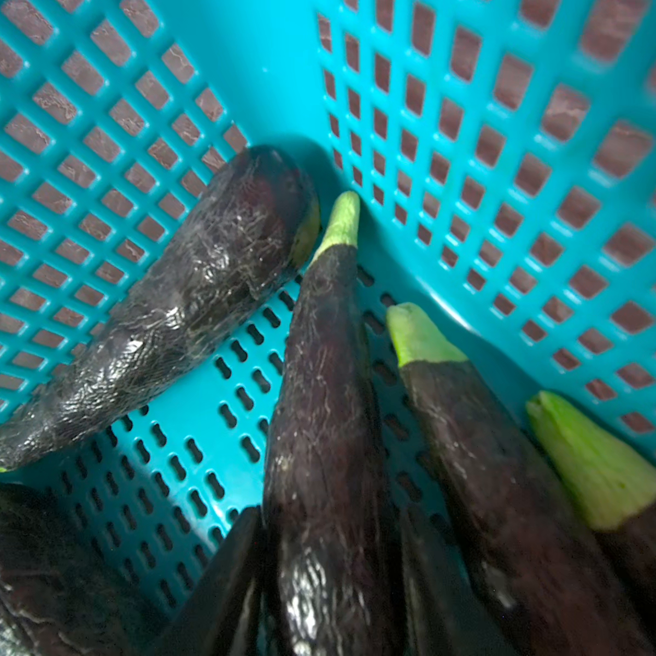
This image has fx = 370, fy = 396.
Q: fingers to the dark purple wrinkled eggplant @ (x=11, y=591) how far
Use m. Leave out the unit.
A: 0.101
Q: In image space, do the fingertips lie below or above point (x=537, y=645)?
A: above
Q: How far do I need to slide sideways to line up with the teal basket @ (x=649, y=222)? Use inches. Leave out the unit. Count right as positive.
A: 2.1
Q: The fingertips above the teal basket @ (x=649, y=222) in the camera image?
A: no
